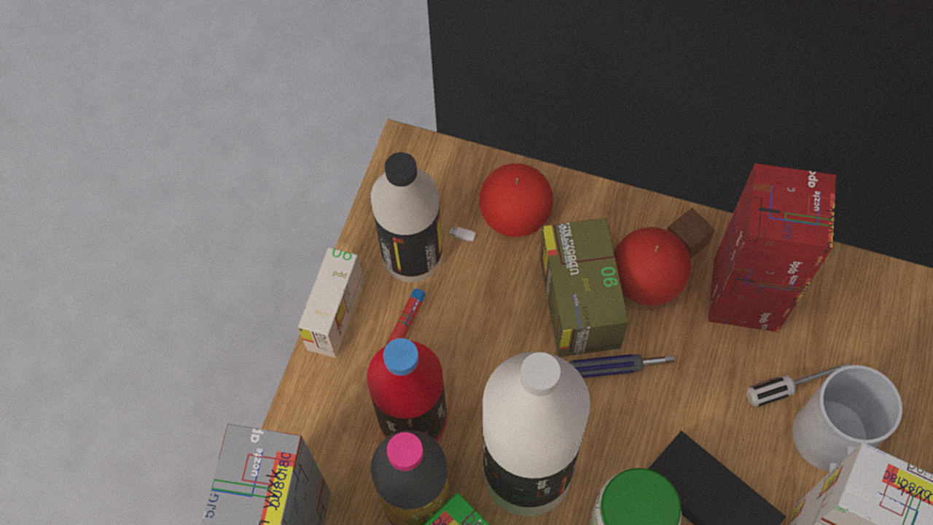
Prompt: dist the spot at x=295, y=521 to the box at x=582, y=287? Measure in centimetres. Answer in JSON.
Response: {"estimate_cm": 36.8}

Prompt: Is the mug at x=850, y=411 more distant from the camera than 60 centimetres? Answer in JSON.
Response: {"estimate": true}

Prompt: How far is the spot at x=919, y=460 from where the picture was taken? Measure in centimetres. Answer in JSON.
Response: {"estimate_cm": 117.0}

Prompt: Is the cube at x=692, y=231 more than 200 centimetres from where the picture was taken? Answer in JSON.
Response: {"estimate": false}

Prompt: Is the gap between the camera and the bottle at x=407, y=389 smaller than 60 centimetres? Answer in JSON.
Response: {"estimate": false}

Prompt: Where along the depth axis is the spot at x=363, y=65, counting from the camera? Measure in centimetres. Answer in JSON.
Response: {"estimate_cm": 214.0}

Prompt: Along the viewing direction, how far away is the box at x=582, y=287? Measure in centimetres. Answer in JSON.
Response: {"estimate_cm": 116.9}

